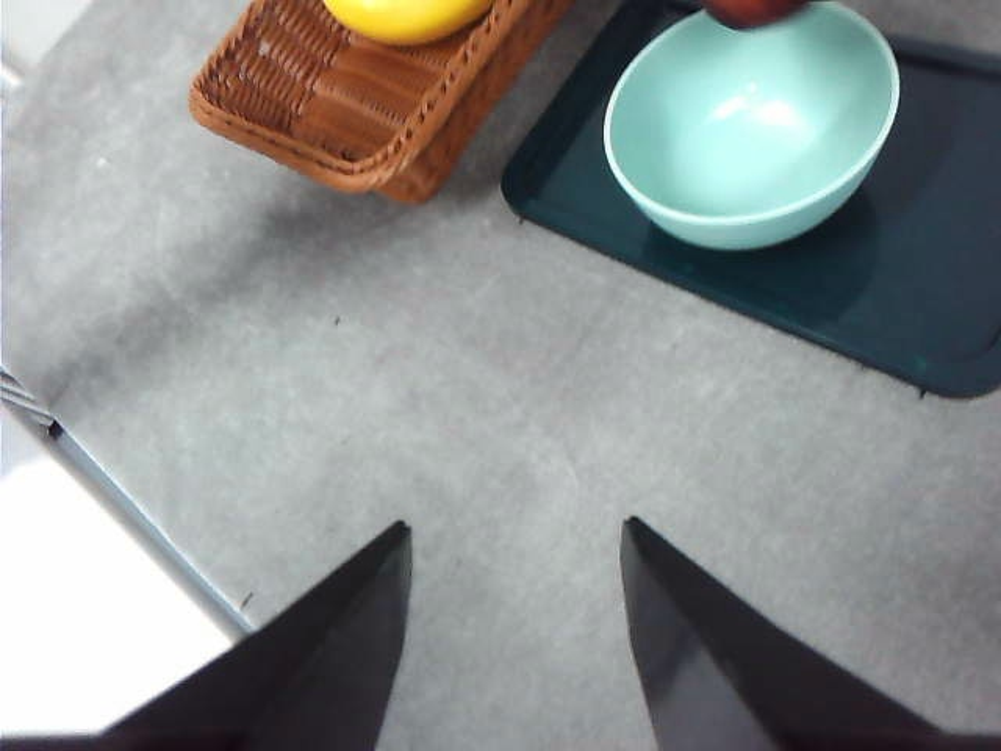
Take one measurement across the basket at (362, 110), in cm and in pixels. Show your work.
Physical size ≈ 19.2 cm
Opposite edges: (188, 101), (498, 101)
Size in the image = 498 − 188 = 310 px
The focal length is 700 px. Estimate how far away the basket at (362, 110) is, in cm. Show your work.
Distance from the camera = focal length × physical size / size in the image = 700 × 19.2 / 310 = 43.4 cm
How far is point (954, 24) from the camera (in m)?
0.351
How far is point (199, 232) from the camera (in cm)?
48.9
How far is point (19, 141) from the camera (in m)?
0.623
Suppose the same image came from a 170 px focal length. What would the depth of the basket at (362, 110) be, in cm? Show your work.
Distance from the camera = focal length × physical size / size in the image = 170 × 19.2 / 310 = 10.5 cm
